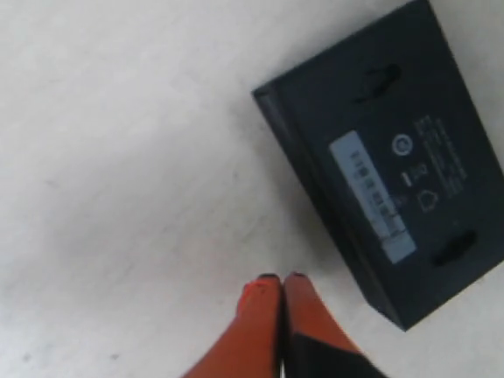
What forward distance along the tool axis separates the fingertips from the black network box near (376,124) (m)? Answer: 0.011 metres along the approach axis.
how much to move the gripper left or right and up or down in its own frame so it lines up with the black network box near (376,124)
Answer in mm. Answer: Shift 24 millimetres to the right and 48 millimetres up.
